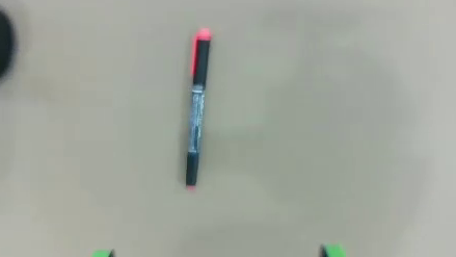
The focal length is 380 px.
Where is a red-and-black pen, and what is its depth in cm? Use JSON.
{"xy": [195, 109], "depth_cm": 31.4}
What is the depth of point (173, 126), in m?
0.326
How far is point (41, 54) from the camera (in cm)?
30.9
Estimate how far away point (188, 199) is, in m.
0.341
